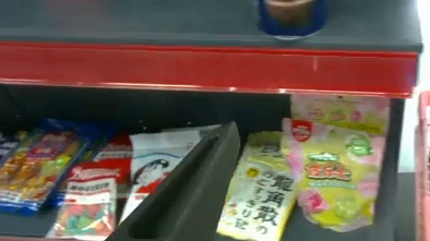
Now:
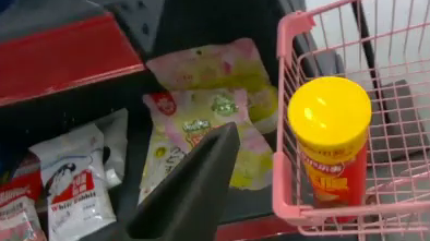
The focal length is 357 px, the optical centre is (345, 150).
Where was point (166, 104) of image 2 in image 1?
[302, 131]
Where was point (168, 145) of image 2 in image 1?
[262, 168]
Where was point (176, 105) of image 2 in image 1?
[311, 134]
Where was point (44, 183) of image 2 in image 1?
[132, 171]
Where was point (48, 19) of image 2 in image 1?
[368, 45]
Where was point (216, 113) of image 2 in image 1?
[349, 151]
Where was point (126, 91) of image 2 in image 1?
[233, 110]
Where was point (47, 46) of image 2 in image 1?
[355, 62]
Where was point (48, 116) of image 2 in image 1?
[150, 112]
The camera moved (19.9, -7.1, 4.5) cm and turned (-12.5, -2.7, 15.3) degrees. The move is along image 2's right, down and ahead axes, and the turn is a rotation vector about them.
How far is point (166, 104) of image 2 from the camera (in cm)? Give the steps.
In image 1: (302, 131)
Lens distortion: small
Without the rotation = (302, 131) rotated by (12.5, 2.7, -15.3) degrees = (304, 62)
Disparity in x = 304 - 166 = 138 px
Pixels from centre = 304 - 345 = -41 px
Depth = (focal length * move right - pixels from centre * move ahead) / disparity = (357 * 19.9 - (-41) * 4.5) / 138 = (7104.3 - (-184.5)) / 138 = 7288.8 / 138 = 52.8 cm
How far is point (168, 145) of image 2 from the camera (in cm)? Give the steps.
In image 1: (262, 168)
Lens distortion: small
Without the rotation = (262, 168) rotated by (12.5, 2.7, -15.3) degrees = (276, 110)
Disparity in x = 276 - 168 = 108 px
Pixels from centre = 276 - 345 = -69 px
Depth = (focal length * move right - pixels from centre * move ahead) / disparity = (357 * 19.9 - (-69) * 4.5) / 108 = (7104.3 - (-310.5)) / 108 = 7414.8 / 108 = 68.7 cm
